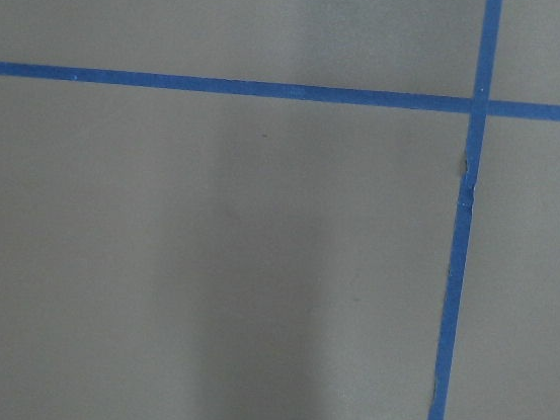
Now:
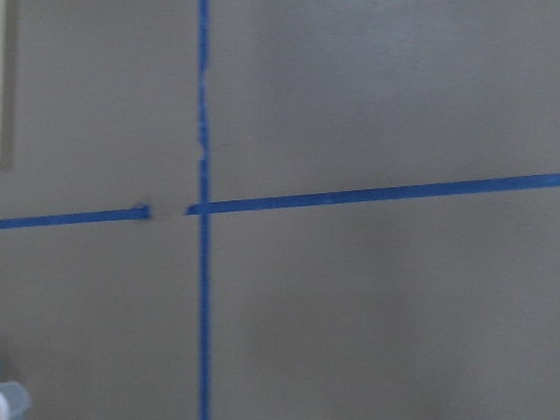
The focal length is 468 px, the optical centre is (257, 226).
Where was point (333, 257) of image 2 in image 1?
[64, 140]
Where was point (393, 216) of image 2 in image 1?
[132, 104]
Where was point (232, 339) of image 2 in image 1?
out of view
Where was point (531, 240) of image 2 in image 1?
[261, 154]
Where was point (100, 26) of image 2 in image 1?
out of view
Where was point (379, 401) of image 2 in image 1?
[83, 299]
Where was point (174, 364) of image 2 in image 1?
out of view
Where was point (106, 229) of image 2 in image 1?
out of view
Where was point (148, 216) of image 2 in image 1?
out of view
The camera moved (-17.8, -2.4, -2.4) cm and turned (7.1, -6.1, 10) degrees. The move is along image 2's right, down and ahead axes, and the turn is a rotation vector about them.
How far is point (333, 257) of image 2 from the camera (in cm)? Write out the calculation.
In image 1: (64, 140)
Lens distortion: small
Without the rotation = (64, 140) rotated by (-7.1, 6.1, -10) degrees = (115, 230)
Shift in x = 115 − 333 = -218 px
Pixels from centre = 115 − 257 = -142 px
Depth = (focal length × move right − pixels from centre × move ahead) / shift = (468 × (-17.8) − (-142) × (-2.4)) / (-218) = (-8330.4 − 340.8) / (-218) = -8671.2 / (-218) = 39.8 cm
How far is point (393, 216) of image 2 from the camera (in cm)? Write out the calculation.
In image 1: (132, 104)
Lens distortion: small
Without the rotation = (132, 104) rotated by (-7.1, 6.1, -10) degrees = (173, 184)
Shift in x = 173 − 393 = -220 px
Pixels from centre = 173 − 257 = -84 px
Depth = (focal length × move right − pixels from centre × move ahead) / shift = (468 × (-17.8) − (-84) × (-2.4)) / (-220) = (-8330.4 − 201.6) / (-220) = -8532 / (-220) = 38.8 cm
